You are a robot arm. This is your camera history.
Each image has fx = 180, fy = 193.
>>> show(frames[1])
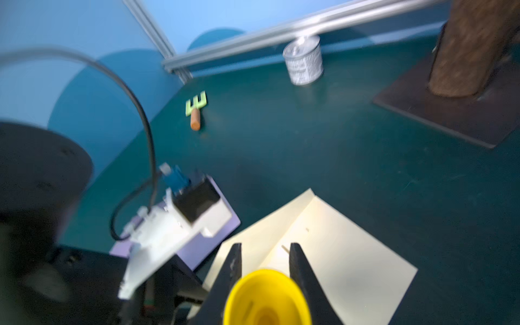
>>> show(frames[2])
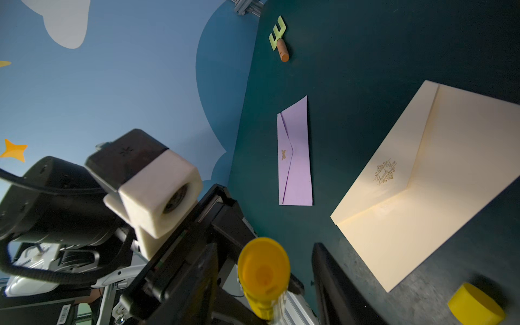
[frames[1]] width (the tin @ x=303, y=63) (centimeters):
7.8
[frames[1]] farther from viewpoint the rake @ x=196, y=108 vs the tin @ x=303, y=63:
rake
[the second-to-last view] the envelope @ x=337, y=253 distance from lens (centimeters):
19.8
